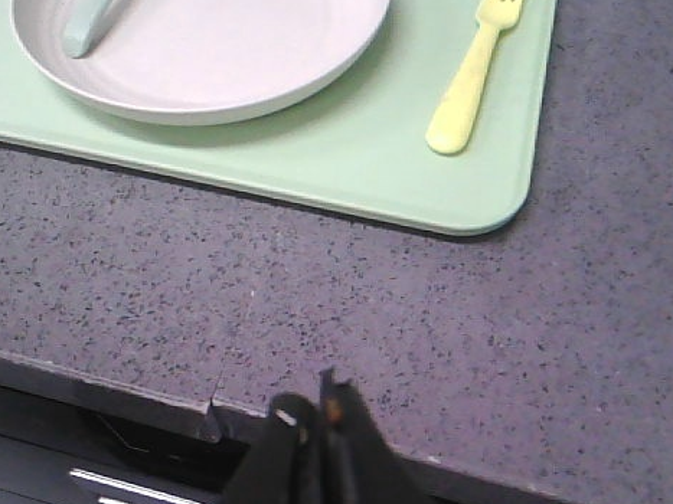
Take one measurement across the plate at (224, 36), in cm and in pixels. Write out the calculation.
Actual size ≈ 20.9 cm
Edge pixels: (13, 23), (379, 23)
Apparent size = 379 − 13 = 366 px
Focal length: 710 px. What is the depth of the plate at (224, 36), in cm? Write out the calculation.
Depth = focal length × actual size / apparent size = 710 × 20.9 / 366 = 40.5 cm
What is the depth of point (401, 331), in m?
0.320
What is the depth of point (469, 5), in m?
0.448
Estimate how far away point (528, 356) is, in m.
0.311
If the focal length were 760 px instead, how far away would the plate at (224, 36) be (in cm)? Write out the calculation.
Depth = focal length × actual size / apparent size = 760 × 20.9 / 366 = 43.4 cm
